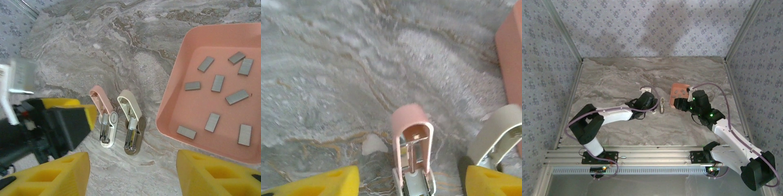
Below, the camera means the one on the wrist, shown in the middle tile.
Along the gripper's pointing direction, how far is the fingertip plane from the pink stapler @ (412, 130)?
2.0 cm.
Shift needed to aim at the pink stapler @ (412, 130), excluding any forward motion?
Left by 0.0 cm, then up by 1.5 cm.
